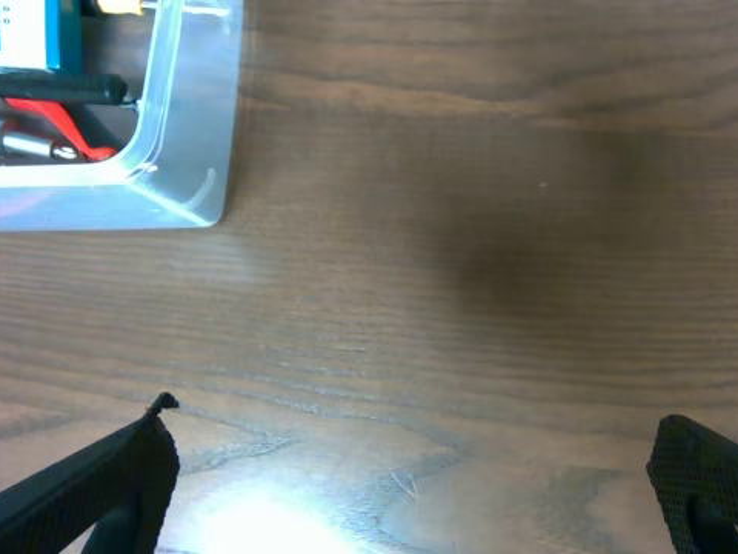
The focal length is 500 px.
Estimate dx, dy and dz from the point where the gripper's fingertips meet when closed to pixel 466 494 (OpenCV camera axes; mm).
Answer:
(40, 71, 144)

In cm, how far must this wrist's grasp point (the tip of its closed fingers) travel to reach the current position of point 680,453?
4.9

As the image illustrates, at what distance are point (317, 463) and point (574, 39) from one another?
0.911ft

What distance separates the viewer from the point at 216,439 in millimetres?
259

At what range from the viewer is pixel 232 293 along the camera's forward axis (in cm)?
27.4

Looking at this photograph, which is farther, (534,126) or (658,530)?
(534,126)

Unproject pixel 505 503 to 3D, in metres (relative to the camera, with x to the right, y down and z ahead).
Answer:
(0.066, 0.109, 0.235)

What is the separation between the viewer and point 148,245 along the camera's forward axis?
286 mm

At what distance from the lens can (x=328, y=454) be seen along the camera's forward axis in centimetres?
25.1

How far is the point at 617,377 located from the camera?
0.791ft

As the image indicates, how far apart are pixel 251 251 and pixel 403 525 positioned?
6.32 inches

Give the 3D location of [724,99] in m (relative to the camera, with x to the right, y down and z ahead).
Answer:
(0.203, -0.101, 0.266)

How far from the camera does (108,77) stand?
0.288 metres

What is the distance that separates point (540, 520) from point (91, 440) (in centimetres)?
22.8

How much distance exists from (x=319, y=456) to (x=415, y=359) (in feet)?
0.223

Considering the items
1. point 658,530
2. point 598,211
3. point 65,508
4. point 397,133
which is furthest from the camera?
point 397,133

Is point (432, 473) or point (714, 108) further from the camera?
point (714, 108)

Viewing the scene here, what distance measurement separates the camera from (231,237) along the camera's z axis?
282 mm

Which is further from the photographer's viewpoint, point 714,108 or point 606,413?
point 714,108

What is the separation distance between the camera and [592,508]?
0.230 m

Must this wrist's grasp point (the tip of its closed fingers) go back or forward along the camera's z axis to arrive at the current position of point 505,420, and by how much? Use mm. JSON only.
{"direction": "forward", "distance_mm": 149}

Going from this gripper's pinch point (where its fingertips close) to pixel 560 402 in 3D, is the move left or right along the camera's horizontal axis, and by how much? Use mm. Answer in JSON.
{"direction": "right", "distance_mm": 88}

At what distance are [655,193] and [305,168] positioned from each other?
0.194 m

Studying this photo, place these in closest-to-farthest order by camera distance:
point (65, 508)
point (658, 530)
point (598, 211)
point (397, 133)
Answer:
point (65, 508) → point (658, 530) → point (598, 211) → point (397, 133)

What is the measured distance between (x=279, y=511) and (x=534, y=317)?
0.523 ft

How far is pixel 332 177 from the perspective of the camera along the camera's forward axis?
0.927ft

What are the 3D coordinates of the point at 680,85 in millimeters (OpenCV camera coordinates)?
(179, -110, 270)
